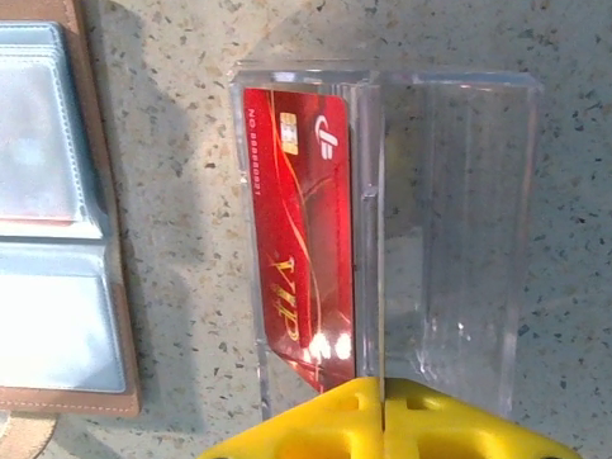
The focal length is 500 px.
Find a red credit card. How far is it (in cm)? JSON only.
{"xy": [297, 135], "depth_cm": 12.8}
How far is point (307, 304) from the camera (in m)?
0.141
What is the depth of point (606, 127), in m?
0.154
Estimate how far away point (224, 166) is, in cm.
16.9
